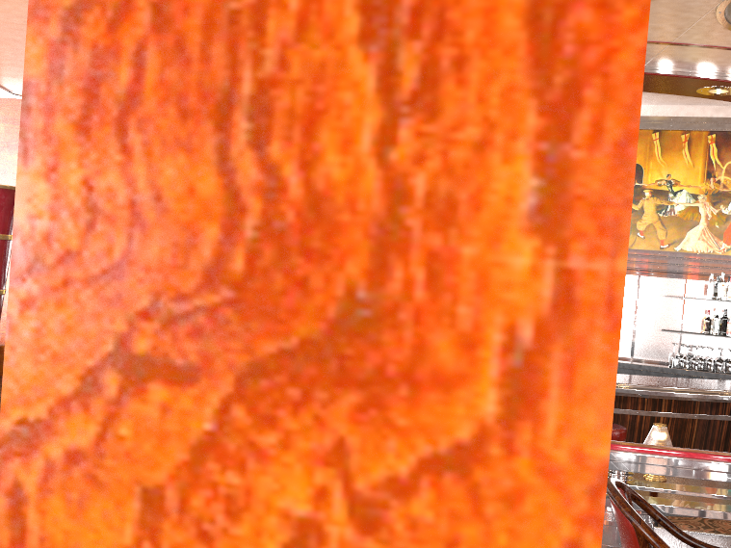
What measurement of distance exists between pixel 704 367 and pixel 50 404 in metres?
9.51

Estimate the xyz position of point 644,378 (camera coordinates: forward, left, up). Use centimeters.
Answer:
(724, -238, -89)

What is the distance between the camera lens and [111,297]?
48 cm

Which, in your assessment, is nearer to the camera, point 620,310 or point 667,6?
point 620,310

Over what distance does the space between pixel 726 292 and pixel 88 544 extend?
9.47 meters

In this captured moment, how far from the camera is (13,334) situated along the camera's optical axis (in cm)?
49

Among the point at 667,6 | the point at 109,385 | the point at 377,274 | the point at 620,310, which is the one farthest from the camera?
the point at 667,6

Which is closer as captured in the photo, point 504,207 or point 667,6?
point 504,207

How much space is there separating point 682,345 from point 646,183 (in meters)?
1.82

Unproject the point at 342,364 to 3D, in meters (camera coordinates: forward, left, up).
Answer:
(0.45, 0.01, -0.05)

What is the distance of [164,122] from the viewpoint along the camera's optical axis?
18.6 inches

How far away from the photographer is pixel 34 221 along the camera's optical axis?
0.49 meters

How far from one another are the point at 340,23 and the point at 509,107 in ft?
0.33

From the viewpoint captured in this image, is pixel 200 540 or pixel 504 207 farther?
pixel 200 540

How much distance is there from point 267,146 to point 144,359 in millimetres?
136

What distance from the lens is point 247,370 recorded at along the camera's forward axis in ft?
1.51

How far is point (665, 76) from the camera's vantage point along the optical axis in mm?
6967

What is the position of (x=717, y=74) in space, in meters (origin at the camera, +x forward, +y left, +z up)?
(6.95, -2.86, 1.62)

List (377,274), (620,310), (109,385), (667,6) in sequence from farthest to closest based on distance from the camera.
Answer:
(667,6) → (109,385) → (377,274) → (620,310)

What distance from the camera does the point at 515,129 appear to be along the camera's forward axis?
1.41 ft

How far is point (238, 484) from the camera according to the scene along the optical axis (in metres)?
0.46

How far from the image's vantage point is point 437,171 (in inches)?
17.3

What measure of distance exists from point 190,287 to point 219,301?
0.02 metres
